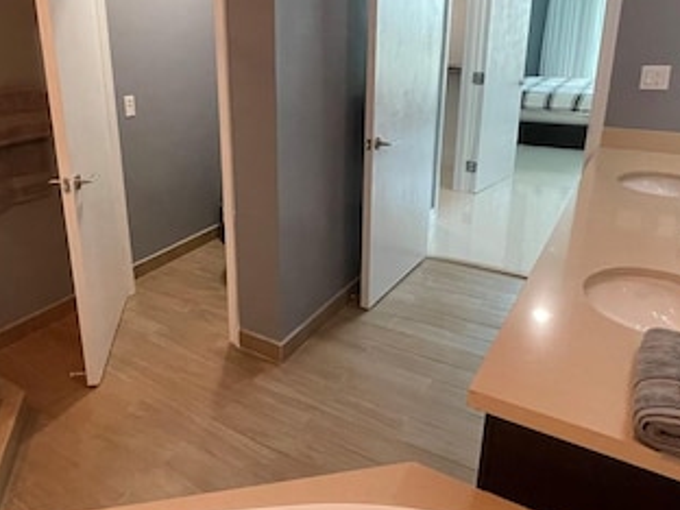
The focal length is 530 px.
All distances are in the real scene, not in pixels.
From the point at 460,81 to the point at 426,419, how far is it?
10.1 feet

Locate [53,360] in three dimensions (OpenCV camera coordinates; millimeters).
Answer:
(-1342, 479, 2362)

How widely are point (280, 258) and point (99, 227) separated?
0.84 metres

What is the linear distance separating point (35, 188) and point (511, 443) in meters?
2.33

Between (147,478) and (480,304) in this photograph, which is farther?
(480,304)

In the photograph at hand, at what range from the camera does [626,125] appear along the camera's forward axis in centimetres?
282

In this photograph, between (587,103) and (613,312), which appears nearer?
(613,312)

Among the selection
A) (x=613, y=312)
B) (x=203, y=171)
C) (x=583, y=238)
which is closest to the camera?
(x=613, y=312)

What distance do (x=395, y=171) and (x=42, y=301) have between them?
196 centimetres

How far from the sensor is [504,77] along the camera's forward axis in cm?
464

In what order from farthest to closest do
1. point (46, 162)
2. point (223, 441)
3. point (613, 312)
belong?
point (46, 162) → point (223, 441) → point (613, 312)

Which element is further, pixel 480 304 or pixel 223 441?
pixel 480 304

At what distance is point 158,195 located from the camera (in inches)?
123

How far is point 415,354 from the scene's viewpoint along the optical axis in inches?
101

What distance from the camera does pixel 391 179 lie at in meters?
2.81

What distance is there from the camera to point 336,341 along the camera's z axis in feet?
8.64

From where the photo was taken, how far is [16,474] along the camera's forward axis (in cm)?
180

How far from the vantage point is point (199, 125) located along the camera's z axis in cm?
331

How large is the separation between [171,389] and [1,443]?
2.17ft

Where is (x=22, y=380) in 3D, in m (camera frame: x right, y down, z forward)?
(-1.40, 0.54, 2.23)

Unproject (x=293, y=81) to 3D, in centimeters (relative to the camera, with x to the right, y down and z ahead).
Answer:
(-21, -72, 210)

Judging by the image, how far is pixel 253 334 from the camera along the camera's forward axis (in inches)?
97.3

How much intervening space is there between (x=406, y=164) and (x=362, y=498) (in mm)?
2121
